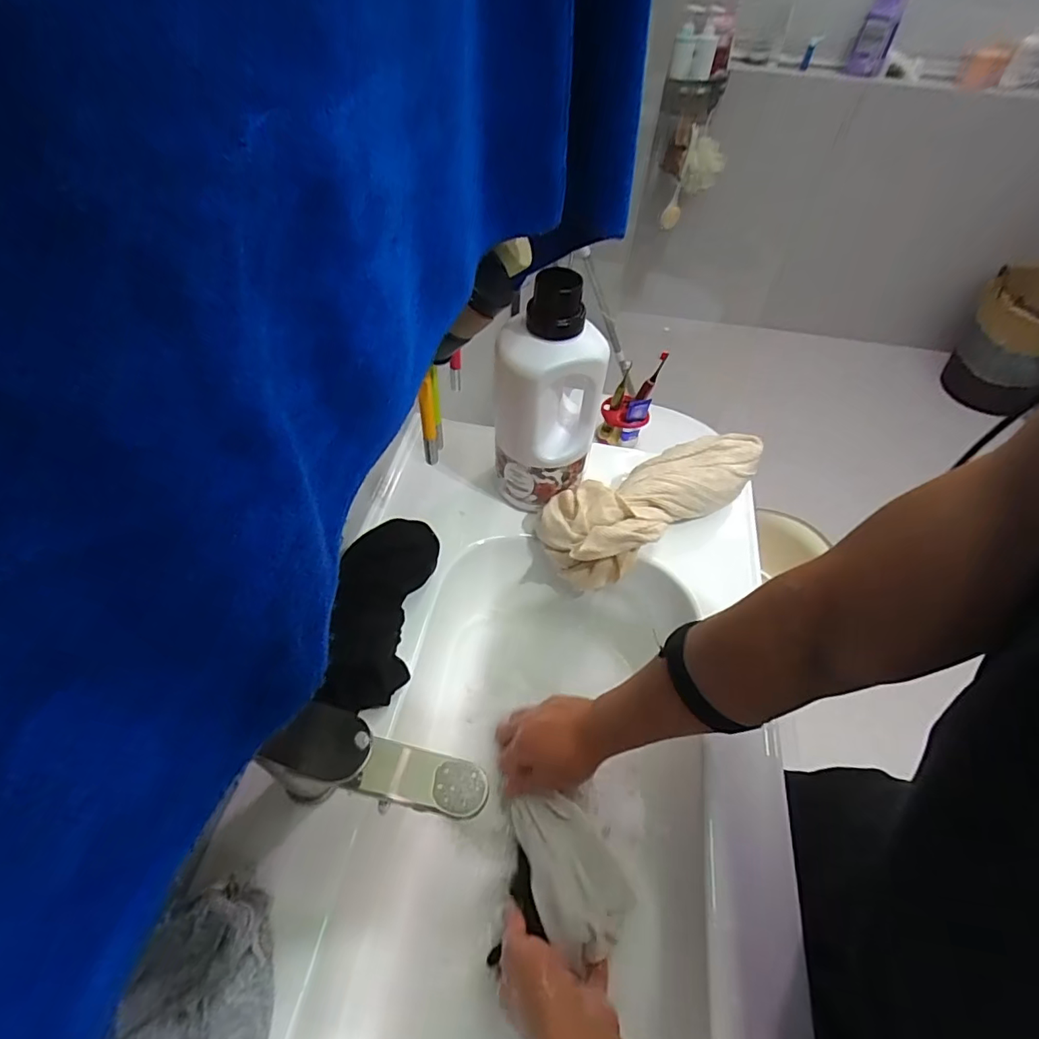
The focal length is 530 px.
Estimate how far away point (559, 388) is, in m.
0.55
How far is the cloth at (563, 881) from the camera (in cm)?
51.2
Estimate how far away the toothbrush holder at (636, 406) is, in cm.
124.1
